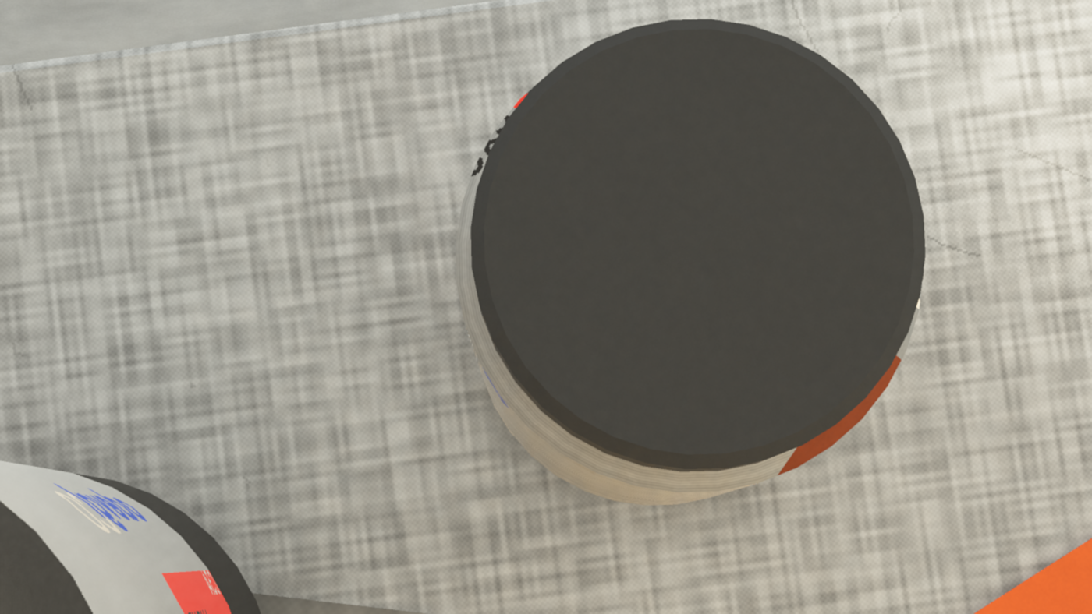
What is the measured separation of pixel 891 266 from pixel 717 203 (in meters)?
0.027

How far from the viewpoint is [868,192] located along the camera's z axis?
1.039ft

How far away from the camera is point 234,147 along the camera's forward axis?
0.447 m

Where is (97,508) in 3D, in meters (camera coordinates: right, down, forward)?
(-0.071, 0.032, 0.348)

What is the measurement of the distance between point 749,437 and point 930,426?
0.450ft

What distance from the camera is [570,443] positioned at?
331mm

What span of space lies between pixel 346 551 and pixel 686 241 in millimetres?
148

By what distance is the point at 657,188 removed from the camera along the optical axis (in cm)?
31.7

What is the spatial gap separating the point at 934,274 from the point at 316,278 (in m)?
0.125

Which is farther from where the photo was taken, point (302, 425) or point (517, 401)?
point (302, 425)

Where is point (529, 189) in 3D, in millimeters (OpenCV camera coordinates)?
(-2, -17, 317)

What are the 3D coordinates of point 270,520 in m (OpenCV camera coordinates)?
(-0.055, 0.043, 0.439)

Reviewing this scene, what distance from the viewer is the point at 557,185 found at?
317 mm

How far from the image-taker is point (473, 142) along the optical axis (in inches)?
17.61

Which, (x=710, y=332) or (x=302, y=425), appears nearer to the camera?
(x=710, y=332)

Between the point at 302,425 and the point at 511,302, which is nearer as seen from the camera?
the point at 511,302

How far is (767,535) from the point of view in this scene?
43.9 centimetres

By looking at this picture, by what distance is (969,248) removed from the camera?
0.445 meters

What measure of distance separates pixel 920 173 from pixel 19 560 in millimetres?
239

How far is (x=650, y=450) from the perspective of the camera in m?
0.313

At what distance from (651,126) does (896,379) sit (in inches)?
5.60
